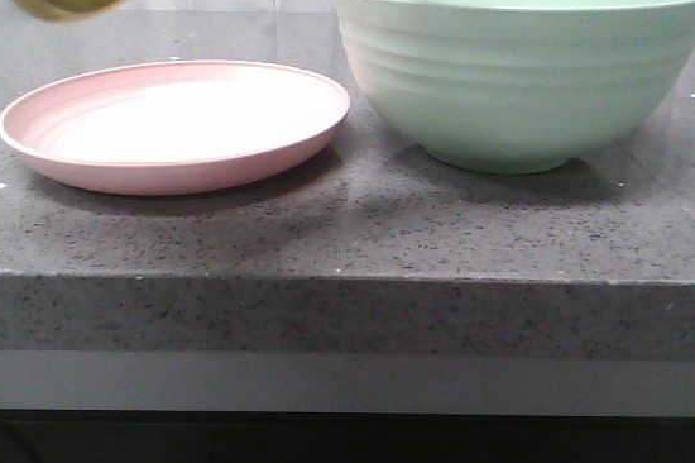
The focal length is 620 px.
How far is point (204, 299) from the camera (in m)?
0.26
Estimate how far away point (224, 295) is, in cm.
25.5
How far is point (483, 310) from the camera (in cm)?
25.5
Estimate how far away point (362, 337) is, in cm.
26.2
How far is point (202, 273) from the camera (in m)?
0.25
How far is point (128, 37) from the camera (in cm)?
86.5
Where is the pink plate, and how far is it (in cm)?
(91, 129), 40.0 cm
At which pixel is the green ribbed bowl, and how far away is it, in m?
(489, 66), 0.267 m
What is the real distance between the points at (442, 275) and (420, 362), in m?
0.06
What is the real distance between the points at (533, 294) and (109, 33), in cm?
77.6
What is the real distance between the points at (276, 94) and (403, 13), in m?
0.19
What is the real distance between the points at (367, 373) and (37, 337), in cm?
14.7
